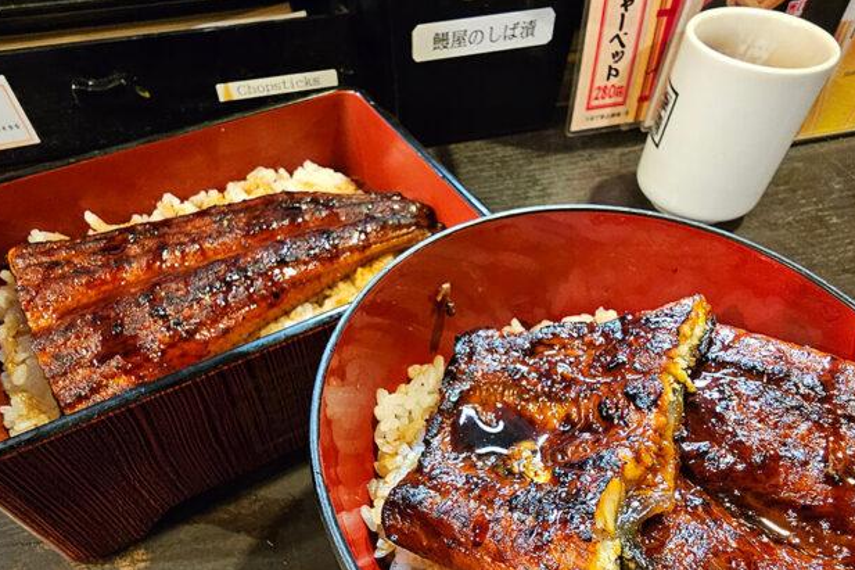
Which has the larger depth value, the white ceramic cup at (733,111) or the grilled eel fillet at (748,556)?
the white ceramic cup
In terms of distance to the camera, which is greater: the spot at pixel (451,432) or the spot at pixel (600,240)?
the spot at pixel (600,240)
what depth is the spot at pixel (570,412) at
I need it in mm.
about 198 millimeters
Measure the grilled eel fillet at (748,556) to the white ceramic cup at (733,111), straight line. I need it in mm.
about 185 millimeters
